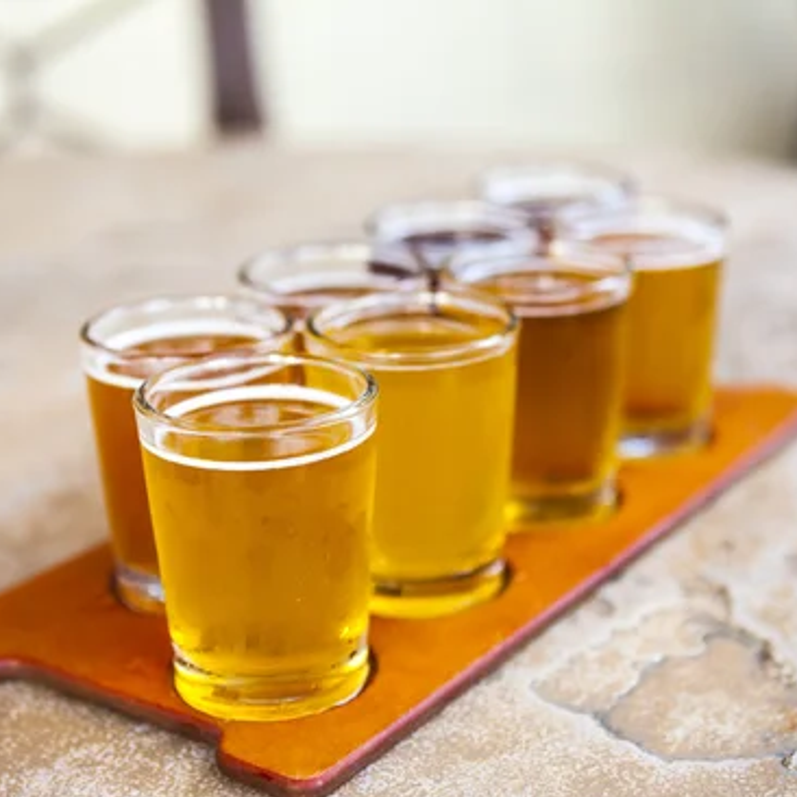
Question: Looking at the picture, what's the actual width of the beer glass at x=264, y=528? Give it in mm. Reply in plain English.
Answer: The width of the beer glass at x=264, y=528 is 55 millimetres.

Question: Can u tell how long the beer glass at x=264, y=528 is
Give it in mm. Reply in plain English.
Answer: The length of the beer glass at x=264, y=528 is about 96 millimetres.

Question: Tell me the actual length of the glass base at x=268, y=691. Give it in mm. Reply in plain English.
Answer: The physical length of the glass base at x=268, y=691 comes to roughly 50 millimetres.

